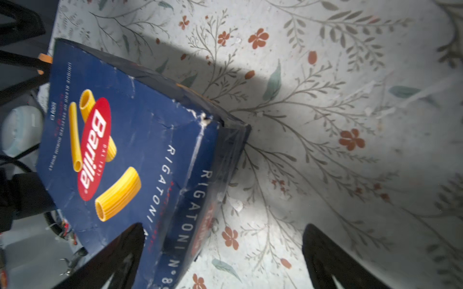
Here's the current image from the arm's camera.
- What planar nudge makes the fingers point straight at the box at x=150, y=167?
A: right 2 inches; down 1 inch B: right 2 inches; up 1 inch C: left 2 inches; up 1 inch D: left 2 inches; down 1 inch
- C
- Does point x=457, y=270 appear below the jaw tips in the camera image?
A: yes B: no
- A
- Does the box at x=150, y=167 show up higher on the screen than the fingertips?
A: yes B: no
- A
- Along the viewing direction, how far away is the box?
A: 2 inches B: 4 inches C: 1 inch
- B
